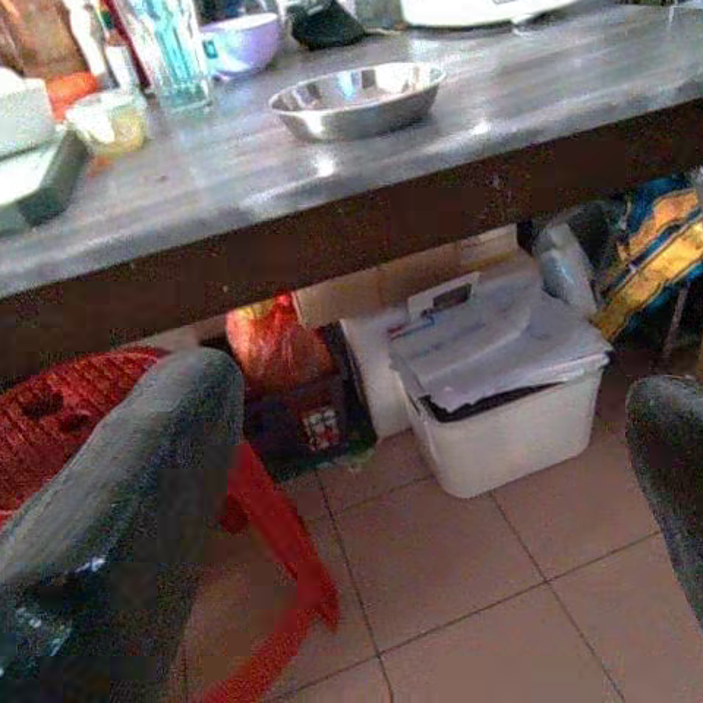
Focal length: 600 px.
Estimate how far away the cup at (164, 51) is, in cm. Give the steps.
Physical span ≈ 6.7 cm
Edge pixels: (139, 57), (201, 44)
Apparent span = √((201 - 139)² + (57 - 44)²) = 63 px
Depth = focal length × physical span / apparent span = 600 × 6.7 / 63 = 63.8 cm
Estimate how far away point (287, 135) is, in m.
0.525
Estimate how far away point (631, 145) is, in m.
0.500
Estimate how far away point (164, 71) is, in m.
0.644
